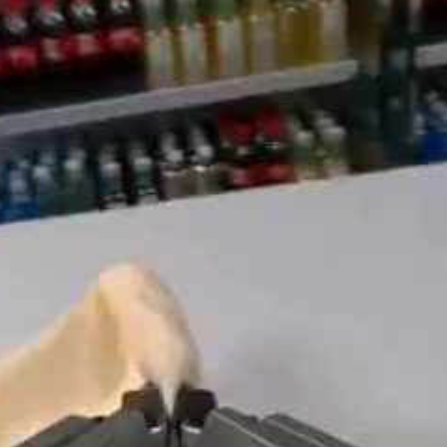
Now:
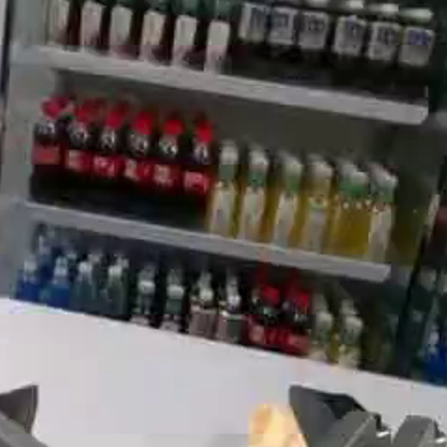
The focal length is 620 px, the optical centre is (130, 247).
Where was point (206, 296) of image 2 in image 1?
[175, 157]
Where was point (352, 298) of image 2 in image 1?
[324, 107]
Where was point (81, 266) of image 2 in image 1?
[36, 171]
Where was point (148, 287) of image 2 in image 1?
[113, 169]
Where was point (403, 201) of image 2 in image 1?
out of view
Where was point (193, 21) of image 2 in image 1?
out of view
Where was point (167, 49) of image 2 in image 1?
out of view
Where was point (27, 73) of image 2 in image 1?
out of view
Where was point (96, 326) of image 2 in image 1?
[61, 228]
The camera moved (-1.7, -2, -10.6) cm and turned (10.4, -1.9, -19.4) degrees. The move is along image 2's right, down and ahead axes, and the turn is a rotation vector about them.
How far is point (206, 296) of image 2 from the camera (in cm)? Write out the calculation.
Same point in image 1: (175, 157)
Lens distortion: small
With the camera's turn undone = (175, 157) rotated by (-10.4, 1.9, 19.4) degrees = (203, 291)
Shift in y = 291 - 296 = -5 px, too small to triangulate
Depth by eye ≈ 147.1 cm
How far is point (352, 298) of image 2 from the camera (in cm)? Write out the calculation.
Same point in image 1: (324, 107)
Lens distortion: small
With the camera's turn undone = (324, 107) rotated by (-10.4, 1.9, 19.4) degrees = (360, 294)
Shift in x = 360 - 352 = 8 px, too small to triangulate
Depth by eye ≈ 157.0 cm
